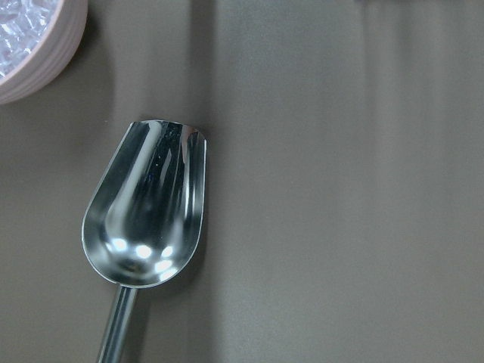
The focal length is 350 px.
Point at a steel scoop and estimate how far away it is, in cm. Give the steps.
Position in the image: (147, 219)
Edge pixels: (85, 215), (186, 266)
Apparent span = √((186 − 85)² + (266 − 215)²) = 113 px
Real span ≈ 9.1 cm
Depth = focal length × real span / apparent span = 350 × 9.1 / 113 = 28.2 cm
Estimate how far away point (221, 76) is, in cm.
30.7
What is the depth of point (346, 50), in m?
0.301
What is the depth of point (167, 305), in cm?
30.6
